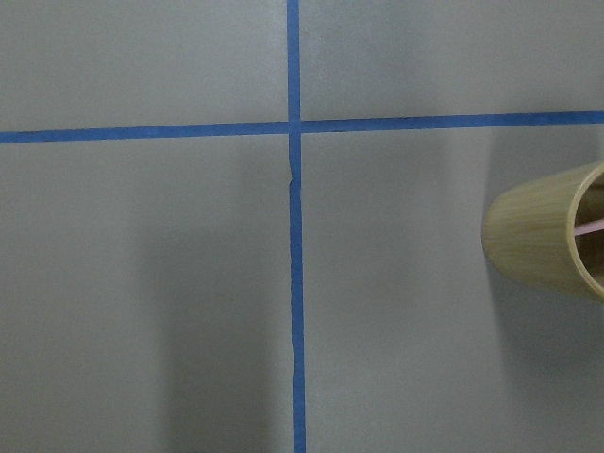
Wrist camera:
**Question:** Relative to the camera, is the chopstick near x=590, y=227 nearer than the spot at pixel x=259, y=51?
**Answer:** yep

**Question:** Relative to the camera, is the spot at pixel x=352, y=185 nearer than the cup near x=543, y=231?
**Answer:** nope

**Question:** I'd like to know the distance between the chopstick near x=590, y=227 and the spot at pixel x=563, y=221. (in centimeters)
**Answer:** approx 6 centimeters

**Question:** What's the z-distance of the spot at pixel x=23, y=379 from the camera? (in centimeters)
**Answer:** Somewhere near 37 centimeters.

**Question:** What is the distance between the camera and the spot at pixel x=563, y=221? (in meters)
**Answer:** 0.23 meters, roughly.

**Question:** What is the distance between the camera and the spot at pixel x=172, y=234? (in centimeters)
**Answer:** About 37 centimeters.

